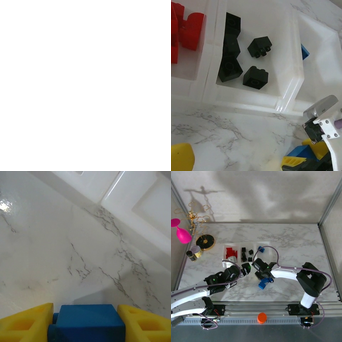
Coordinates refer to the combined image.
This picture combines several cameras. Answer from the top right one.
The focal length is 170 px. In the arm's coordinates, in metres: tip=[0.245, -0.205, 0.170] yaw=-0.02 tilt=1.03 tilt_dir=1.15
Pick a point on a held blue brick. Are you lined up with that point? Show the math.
Held blue brick: at (303, 152)
Spot straight below the gripper: (212, 162)
Offset right in the image ~ 0.133 m
Offset up in the image ~ 0.020 m
Image right, in the arm's axes = (cos(yaw), sin(yaw)) = (cos(-0.02), sin(-0.02)) = (1.000, -0.020)
Image up, in the arm's axes = (-sin(yaw), cos(yaw)) = (0.020, 1.000)
Move = offset right * image right + offset up * image up = 0.133 * (1.000, -0.020) + 0.020 * (0.020, 1.000) = (0.133, 0.017) m
Goal = tip + move = (0.245, -0.205) + (0.133, 0.017) = (0.378, -0.188) m
Distance to move = sqrt(0.133**2 + 0.017**2) = 0.134 m
Lined up (within 0.02 m)? 0.134 >= 0.02, so no
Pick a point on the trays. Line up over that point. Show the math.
Trays: at (288, 91)
Spot straight below the gripper: (212, 162)
Offset right in the image ~ 0.082 m
Offset up in the image ~ 0.102 m
Image right, in the arm's axes = (cos(yaw), sin(yaw)) = (cos(-0.02), sin(-0.02)) = (1.000, -0.020)
Image up, in the arm's axes = (-sin(yaw), cos(yaw)) = (0.020, 1.000)
Move = offset right * image right + offset up * image up = 0.082 * (1.000, -0.020) + 0.102 * (0.020, 1.000) = (0.084, 0.100) m
Goal = tip + move = (0.245, -0.205) + (0.084, 0.100) = (0.329, -0.105) m
Distance to move = sqrt(0.084**2 + 0.100**2) = 0.131 m
Lined up to begin with (within 0.02 m)? 0.131 >= 0.02, so no
